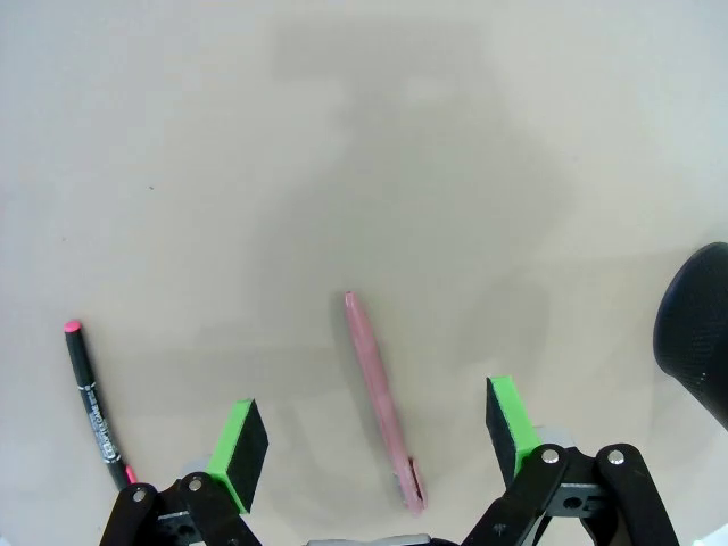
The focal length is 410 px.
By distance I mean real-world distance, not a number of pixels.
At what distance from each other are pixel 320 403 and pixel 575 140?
0.161 metres

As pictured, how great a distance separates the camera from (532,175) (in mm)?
151

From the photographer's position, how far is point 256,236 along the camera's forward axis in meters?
0.159

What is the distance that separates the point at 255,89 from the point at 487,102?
0.285 ft

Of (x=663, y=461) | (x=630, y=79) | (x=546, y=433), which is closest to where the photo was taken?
(x=546, y=433)

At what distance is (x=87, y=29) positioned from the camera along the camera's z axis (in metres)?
0.123

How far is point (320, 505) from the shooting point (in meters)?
0.215

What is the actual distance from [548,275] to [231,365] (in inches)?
5.78

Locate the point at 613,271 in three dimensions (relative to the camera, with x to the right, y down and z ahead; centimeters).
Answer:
(11.2, -0.5, 16.7)

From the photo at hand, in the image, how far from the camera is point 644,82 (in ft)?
0.444

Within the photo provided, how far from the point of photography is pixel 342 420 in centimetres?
19.1

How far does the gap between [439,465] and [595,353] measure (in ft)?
0.329

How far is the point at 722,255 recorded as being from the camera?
6.00 inches

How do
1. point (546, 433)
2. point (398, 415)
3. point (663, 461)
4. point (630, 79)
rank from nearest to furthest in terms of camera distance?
point (546, 433)
point (630, 79)
point (398, 415)
point (663, 461)

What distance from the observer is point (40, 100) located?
0.132 meters

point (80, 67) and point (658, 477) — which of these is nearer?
point (80, 67)

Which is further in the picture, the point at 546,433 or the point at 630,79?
the point at 630,79

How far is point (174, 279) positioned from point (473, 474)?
0.604ft

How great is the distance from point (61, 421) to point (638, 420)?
1.151 ft

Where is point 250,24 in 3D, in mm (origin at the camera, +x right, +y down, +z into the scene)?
(-44, -96, 129)

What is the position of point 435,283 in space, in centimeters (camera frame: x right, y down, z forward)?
(2.7, 0.1, 16.7)

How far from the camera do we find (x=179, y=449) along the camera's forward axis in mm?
200

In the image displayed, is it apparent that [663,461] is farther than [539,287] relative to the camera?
Yes
